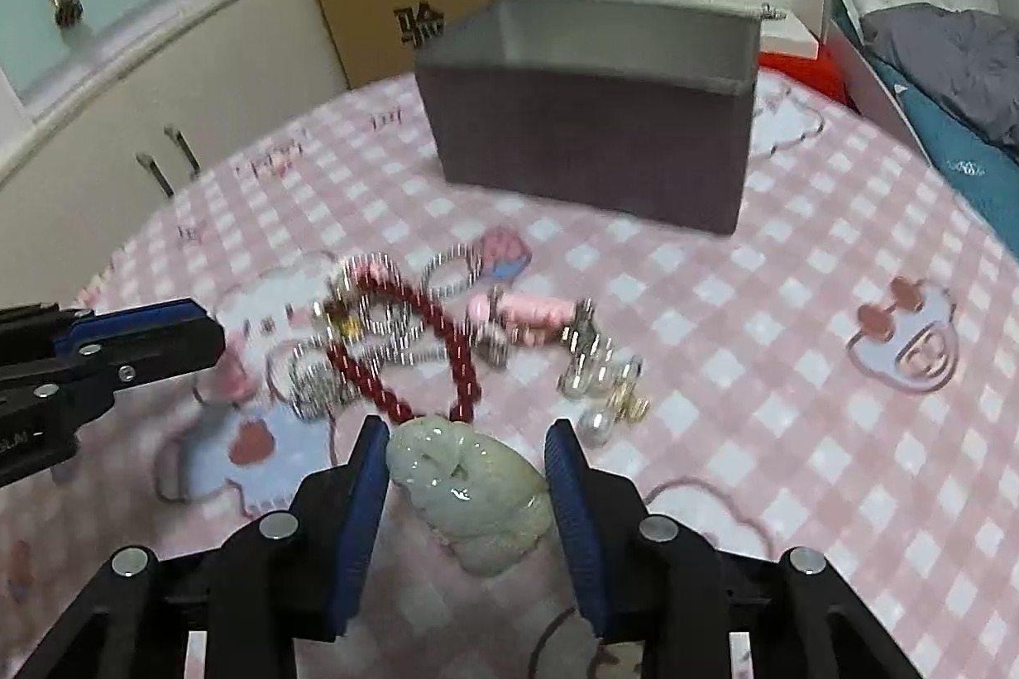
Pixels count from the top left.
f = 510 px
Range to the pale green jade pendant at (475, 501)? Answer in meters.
I'd estimate 0.115 m.
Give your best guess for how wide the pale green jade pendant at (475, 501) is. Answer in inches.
1.1 in, roughly.
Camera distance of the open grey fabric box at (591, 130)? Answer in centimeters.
I'd say 18.5 cm.
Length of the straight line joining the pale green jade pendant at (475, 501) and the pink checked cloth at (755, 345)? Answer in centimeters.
Best guess: 11.1 cm.
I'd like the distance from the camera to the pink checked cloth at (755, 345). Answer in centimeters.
The camera is 15.6 cm from the pink checked cloth at (755, 345).
